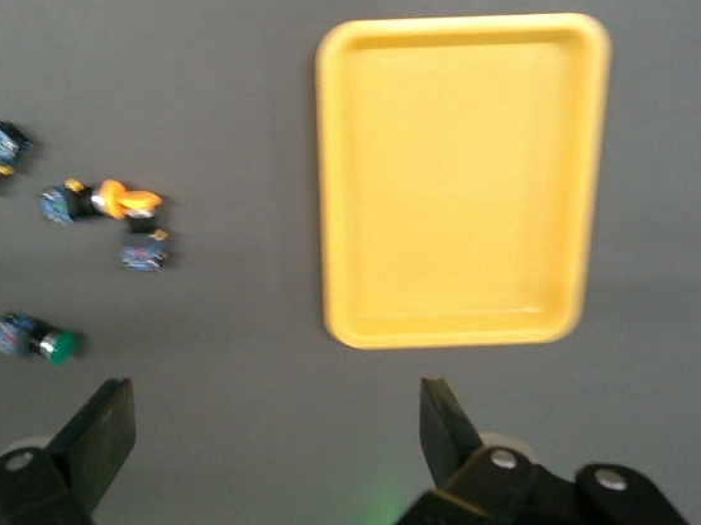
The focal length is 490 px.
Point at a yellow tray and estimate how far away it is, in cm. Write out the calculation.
Location: (461, 179)
Edge pixels: (461, 18), (472, 345)
Apparent size = √((472 − 461)² + (345 − 18)²) = 327 px
True size ≈ 33.2 cm
Distance from the camera = focal length × true size / apparent size = 490 × 33.2 / 327 = 49.7 cm
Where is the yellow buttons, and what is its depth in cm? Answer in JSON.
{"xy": [124, 200], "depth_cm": 49.9}
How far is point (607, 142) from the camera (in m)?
0.50
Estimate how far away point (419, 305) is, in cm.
54.6
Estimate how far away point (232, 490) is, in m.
0.62
